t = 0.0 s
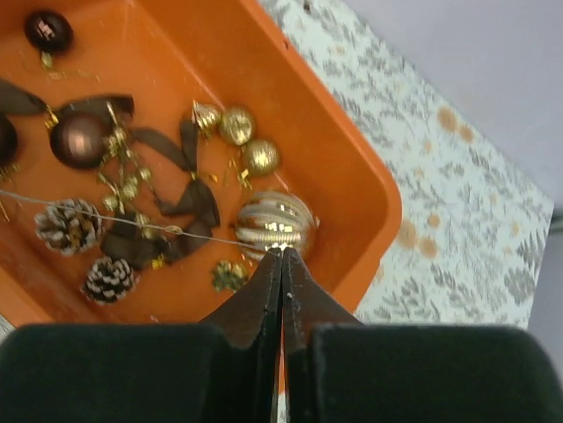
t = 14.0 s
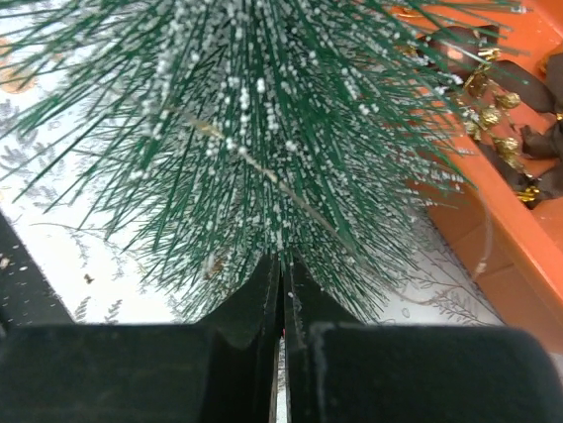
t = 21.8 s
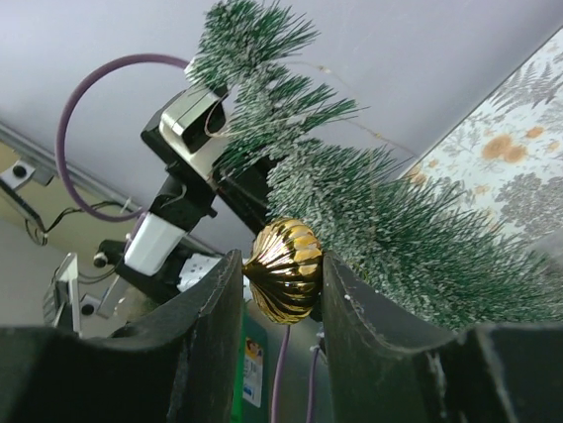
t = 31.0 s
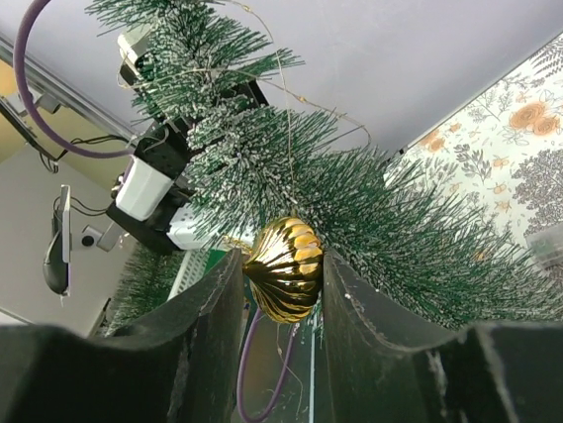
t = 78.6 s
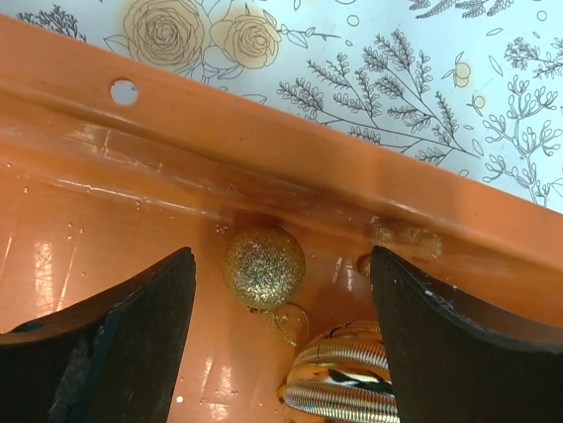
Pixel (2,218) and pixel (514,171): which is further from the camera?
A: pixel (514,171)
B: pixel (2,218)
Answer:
A
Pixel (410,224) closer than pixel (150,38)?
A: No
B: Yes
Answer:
B
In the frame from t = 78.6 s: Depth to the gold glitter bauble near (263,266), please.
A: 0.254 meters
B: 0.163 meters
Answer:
B
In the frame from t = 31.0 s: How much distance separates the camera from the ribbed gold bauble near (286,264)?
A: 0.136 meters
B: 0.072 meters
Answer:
A
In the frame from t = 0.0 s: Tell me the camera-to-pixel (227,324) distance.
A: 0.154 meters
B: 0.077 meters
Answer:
B
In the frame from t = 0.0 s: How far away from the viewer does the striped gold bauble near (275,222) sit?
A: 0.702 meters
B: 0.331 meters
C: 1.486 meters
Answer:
B
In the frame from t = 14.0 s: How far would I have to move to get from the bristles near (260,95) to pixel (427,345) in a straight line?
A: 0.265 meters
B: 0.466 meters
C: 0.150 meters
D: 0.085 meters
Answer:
D
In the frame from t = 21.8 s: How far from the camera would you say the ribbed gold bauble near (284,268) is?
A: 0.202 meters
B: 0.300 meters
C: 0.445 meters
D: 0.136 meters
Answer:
D
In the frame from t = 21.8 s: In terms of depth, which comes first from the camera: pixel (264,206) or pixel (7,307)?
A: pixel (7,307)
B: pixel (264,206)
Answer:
B
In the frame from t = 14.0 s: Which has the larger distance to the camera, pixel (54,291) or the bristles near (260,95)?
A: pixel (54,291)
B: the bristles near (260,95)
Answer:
A
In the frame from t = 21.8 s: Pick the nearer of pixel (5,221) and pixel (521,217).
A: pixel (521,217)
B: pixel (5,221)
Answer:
A
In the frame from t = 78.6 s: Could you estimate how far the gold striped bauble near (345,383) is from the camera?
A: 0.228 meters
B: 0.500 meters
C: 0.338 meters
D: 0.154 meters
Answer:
D
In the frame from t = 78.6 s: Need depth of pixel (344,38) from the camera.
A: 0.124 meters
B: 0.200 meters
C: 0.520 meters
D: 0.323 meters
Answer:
B
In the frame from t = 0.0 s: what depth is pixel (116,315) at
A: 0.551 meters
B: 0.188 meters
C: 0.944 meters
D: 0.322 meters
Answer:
D
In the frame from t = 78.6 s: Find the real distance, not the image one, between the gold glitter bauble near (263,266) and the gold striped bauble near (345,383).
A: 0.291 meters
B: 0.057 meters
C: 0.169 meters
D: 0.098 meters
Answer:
B
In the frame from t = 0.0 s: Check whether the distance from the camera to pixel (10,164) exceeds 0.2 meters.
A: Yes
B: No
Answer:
A
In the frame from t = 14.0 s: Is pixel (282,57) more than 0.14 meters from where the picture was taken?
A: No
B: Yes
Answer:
A
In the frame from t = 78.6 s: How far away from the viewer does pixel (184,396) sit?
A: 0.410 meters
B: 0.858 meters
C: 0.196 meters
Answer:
C
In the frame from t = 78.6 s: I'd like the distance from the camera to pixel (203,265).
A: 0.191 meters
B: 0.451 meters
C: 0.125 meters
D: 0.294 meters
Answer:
A
